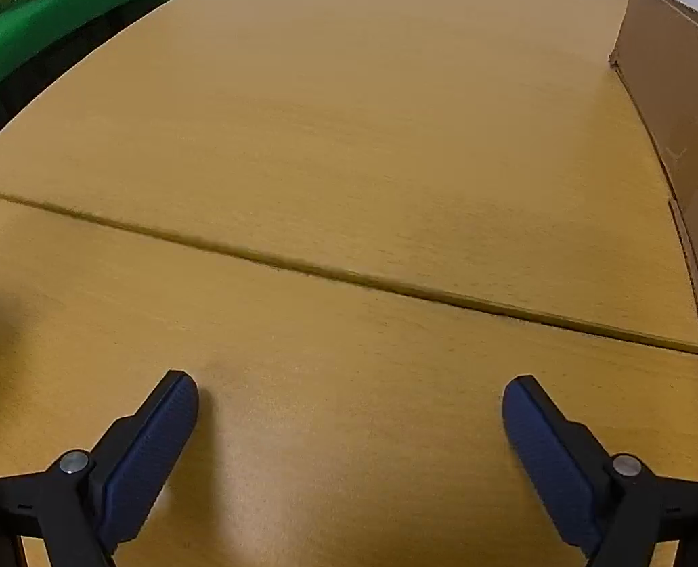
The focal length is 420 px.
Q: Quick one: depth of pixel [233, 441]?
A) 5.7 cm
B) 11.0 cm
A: B
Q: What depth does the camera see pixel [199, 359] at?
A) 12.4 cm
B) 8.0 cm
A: A
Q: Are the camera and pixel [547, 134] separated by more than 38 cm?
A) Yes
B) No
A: B
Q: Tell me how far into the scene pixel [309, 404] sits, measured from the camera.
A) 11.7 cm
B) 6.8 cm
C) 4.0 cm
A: A
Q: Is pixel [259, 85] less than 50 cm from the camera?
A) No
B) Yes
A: B
